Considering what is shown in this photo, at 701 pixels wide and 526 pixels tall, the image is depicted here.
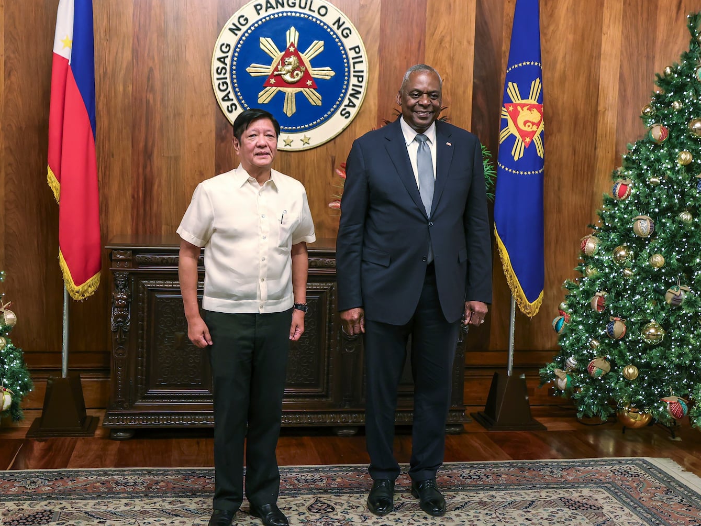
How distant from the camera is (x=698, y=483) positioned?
10.9 ft

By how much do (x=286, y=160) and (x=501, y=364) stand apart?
175cm

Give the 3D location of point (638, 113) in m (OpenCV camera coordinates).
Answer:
(1.71, -0.89, 4.64)

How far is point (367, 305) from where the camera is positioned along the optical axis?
9.34 ft

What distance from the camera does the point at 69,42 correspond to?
369cm

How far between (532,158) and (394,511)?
1.99 m

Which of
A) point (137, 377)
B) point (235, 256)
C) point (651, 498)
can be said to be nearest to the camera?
point (235, 256)

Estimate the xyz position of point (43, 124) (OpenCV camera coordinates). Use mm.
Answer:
(-1617, -727, 4052)

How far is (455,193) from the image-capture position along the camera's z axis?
2844 millimetres

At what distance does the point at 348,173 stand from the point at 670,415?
2.17 m

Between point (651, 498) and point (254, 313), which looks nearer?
point (254, 313)

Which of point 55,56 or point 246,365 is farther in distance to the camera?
point 55,56

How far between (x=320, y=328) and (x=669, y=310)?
1.75 m

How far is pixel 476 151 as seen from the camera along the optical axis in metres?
2.93

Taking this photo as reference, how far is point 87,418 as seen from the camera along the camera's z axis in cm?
393

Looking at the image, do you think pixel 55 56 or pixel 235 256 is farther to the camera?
pixel 55 56

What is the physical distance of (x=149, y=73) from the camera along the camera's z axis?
4070 mm

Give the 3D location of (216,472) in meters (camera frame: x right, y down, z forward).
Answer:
(-0.47, 0.73, 2.70)

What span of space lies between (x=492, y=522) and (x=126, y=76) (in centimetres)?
283

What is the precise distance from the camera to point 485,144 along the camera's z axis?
444 cm

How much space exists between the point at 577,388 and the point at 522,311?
22.8 inches

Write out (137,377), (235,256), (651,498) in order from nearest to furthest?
(235,256) < (651,498) < (137,377)

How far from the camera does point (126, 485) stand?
10.1ft
